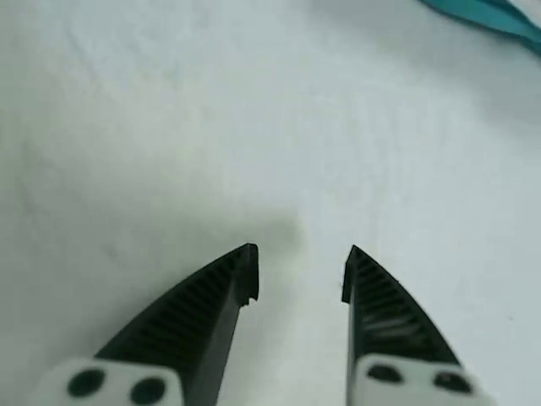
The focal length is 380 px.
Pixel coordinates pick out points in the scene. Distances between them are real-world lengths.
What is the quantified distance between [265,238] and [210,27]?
84 mm

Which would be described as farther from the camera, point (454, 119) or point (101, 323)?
point (454, 119)

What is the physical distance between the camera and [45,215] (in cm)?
12.9

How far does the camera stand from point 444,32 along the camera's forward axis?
0.173 meters

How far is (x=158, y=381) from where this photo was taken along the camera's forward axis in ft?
0.242

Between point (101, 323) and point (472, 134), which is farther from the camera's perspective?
point (472, 134)

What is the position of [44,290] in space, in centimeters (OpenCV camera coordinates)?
(-7.3, 3.0, 12.7)

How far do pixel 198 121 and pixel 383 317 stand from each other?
0.094m

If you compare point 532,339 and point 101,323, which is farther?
point 532,339

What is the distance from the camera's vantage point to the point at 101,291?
5.13 inches

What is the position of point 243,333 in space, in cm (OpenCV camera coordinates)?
(-0.8, 4.9, 13.9)

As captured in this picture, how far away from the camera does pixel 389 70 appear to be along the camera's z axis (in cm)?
16.5

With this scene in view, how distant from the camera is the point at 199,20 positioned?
14.9 cm

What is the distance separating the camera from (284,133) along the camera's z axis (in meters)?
0.151

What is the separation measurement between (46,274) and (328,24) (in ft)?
0.468

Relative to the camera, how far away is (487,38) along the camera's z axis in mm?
178

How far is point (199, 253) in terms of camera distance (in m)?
0.139

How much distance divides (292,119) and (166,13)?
0.204 ft

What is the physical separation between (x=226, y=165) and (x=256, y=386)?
81 millimetres

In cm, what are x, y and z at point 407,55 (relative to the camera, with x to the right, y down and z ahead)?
(6.1, -6.2, 16.8)

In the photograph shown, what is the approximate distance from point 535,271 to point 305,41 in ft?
0.463
